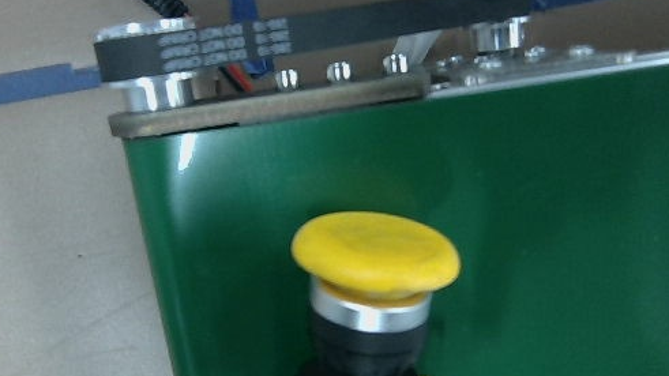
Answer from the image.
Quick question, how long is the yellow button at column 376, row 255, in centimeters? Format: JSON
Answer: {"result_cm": 4.1}
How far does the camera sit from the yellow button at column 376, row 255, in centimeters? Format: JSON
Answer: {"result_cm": 14.9}
